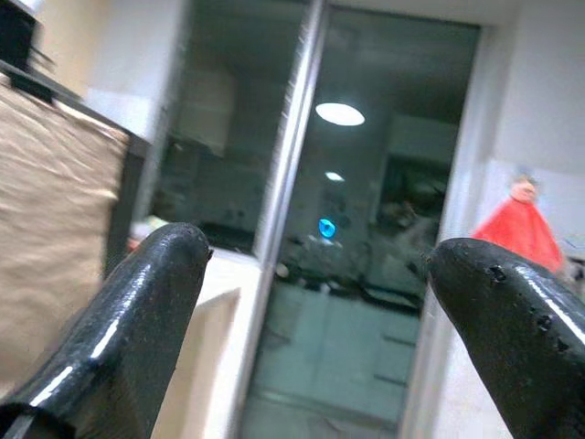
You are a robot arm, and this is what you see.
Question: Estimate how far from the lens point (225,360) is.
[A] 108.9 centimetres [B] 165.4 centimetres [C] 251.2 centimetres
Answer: [A] 108.9 centimetres

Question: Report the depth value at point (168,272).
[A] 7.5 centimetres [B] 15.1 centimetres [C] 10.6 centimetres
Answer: [A] 7.5 centimetres

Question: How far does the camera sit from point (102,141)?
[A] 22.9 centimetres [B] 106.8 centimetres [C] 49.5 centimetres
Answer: [C] 49.5 centimetres

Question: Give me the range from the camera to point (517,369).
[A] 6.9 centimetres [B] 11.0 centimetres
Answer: [A] 6.9 centimetres

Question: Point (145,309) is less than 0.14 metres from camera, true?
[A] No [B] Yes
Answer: [B] Yes

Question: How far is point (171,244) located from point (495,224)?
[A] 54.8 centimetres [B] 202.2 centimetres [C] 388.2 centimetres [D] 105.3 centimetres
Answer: [D] 105.3 centimetres

